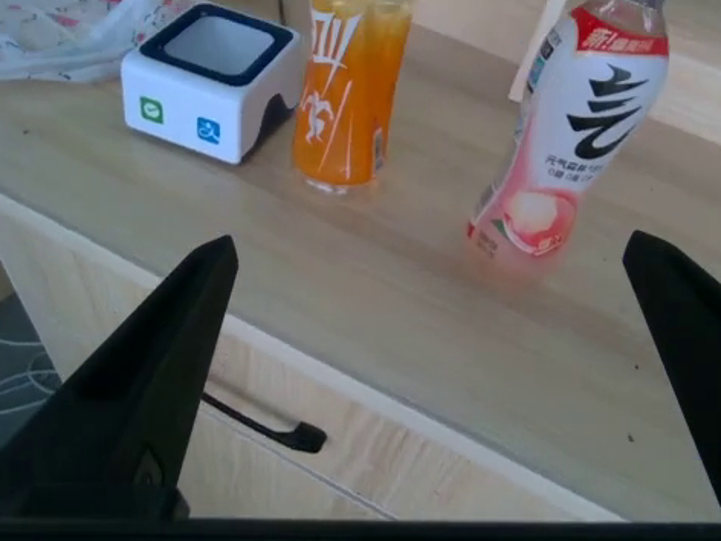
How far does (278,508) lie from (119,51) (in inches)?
17.99

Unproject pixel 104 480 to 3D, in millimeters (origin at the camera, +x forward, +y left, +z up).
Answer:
(67, 33, -27)

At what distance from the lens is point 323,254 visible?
0.34m

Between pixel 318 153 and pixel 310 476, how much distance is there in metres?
0.26

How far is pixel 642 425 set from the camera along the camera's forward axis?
11.25 inches

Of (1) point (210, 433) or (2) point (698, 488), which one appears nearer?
(2) point (698, 488)

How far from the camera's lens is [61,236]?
33.0 cm

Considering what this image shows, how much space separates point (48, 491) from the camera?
0.206ft

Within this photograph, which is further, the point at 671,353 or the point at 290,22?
the point at 290,22

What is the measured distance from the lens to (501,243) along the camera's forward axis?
0.31m

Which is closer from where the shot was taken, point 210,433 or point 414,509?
point 414,509

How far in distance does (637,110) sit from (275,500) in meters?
0.47

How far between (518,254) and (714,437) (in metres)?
0.23

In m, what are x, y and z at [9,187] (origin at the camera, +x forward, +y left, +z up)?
(0.343, 0.227, 0.054)

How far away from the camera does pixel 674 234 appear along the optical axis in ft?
1.34

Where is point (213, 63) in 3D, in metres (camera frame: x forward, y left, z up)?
(0.368, 0.105, 0.149)

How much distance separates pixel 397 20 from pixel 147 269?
20.9 cm

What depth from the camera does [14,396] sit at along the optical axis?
1.23 m

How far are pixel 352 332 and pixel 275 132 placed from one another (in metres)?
0.20

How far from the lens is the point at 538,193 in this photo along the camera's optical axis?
0.28 m

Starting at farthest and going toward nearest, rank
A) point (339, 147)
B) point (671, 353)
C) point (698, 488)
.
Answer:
point (339, 147), point (698, 488), point (671, 353)

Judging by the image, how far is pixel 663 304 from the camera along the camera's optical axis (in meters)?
0.10

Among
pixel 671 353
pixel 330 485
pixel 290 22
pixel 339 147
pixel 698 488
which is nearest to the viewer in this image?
pixel 671 353
